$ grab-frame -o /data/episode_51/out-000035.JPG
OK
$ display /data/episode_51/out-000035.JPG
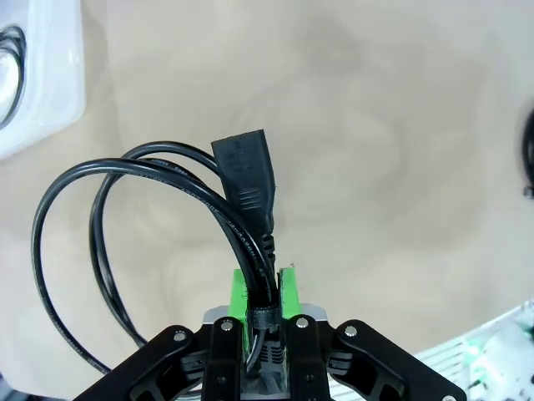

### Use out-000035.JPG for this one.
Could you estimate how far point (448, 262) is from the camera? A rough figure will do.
Approx. 31cm.

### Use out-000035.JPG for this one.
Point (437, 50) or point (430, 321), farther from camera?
Point (430, 321).

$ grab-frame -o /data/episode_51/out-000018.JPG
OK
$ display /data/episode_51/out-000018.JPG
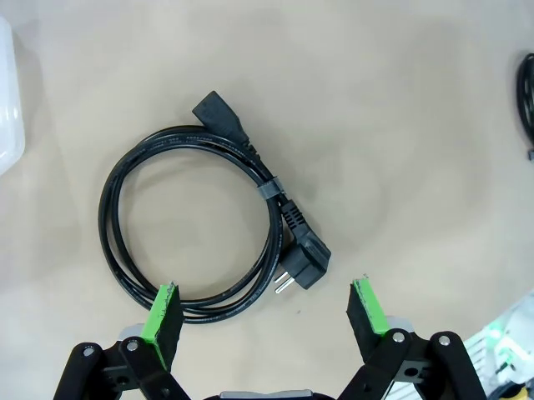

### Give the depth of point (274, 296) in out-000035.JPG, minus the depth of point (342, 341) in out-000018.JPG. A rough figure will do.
-13cm.

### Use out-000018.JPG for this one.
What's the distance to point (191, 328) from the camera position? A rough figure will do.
Approx. 25cm.

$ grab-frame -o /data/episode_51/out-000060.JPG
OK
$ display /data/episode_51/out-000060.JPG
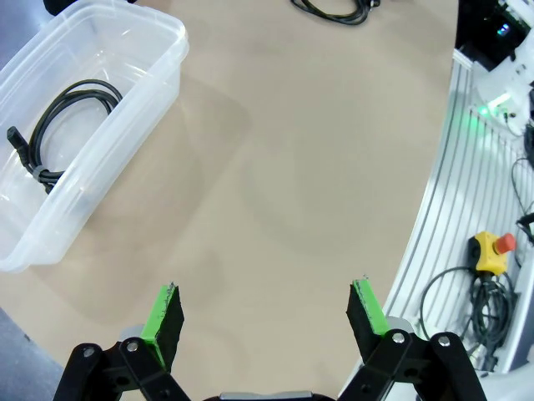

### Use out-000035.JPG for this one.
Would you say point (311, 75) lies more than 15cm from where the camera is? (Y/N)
Y.

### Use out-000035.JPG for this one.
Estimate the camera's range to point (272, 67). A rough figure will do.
Approx. 27cm.

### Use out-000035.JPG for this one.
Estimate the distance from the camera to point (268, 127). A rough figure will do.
Approx. 28cm.

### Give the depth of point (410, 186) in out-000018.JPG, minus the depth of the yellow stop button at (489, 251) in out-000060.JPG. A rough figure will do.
-24cm.

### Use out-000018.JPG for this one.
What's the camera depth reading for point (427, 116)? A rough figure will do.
Approx. 25cm.

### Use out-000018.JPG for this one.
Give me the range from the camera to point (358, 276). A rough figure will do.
Approx. 26cm.

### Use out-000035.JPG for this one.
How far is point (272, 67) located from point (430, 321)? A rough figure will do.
Approx. 35cm.

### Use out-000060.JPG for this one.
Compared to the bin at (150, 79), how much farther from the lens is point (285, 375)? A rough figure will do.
Approx. 4cm.

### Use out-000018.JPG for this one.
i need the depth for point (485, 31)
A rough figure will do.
Approx. 24cm.

